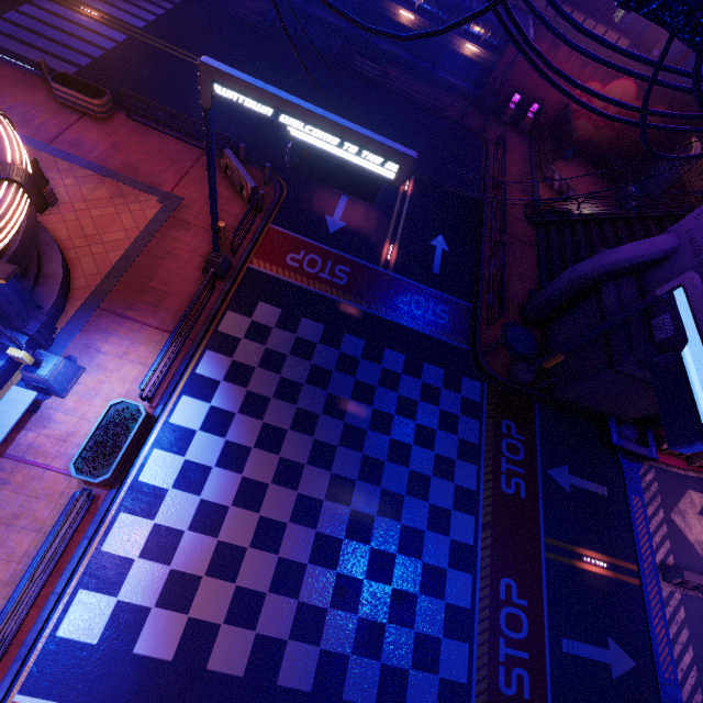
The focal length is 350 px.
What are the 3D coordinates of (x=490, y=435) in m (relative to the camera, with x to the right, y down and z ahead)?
(5.67, 3.43, 14.34)

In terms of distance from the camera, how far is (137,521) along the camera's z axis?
9797 mm

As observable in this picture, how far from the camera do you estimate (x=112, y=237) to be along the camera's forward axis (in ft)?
43.6

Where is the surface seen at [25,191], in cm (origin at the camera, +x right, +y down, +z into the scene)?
(-762, -374, 823)

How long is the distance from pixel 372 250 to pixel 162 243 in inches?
361

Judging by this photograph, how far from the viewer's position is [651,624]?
1261 centimetres

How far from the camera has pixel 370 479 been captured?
12.2 meters

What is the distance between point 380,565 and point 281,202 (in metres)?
15.6

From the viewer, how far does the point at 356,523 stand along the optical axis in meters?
11.4

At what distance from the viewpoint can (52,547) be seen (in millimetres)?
8906

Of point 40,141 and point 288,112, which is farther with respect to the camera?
point 40,141

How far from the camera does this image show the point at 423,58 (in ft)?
85.8

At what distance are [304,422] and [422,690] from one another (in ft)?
27.3

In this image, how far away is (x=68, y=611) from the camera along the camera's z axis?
862cm

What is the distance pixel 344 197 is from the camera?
18.4 metres

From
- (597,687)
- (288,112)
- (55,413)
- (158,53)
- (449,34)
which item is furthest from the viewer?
(449,34)

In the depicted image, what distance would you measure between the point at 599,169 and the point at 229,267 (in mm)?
30773

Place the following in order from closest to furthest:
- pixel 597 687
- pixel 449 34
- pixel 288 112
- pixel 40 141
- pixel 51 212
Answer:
pixel 288 112 < pixel 597 687 < pixel 51 212 < pixel 40 141 < pixel 449 34

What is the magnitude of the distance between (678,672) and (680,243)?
15.1 meters

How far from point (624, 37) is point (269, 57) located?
74.9ft

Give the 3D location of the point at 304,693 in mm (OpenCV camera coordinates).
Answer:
(-1218, 8928, 9172)

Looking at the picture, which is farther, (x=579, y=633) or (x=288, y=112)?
(x=579, y=633)

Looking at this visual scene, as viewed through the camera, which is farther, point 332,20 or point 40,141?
point 332,20
